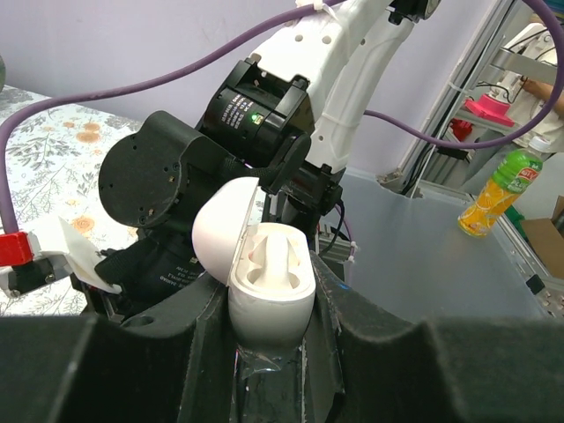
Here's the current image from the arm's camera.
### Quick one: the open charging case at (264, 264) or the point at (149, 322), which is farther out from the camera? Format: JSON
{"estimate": "open charging case at (264, 264)"}

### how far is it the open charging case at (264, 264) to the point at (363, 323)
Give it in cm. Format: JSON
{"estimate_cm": 3.7}

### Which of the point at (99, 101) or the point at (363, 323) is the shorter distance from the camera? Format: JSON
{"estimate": "point at (363, 323)"}

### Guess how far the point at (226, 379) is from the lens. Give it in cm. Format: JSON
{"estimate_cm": 10.1}

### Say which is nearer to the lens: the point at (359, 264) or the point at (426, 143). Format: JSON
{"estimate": "point at (359, 264)"}

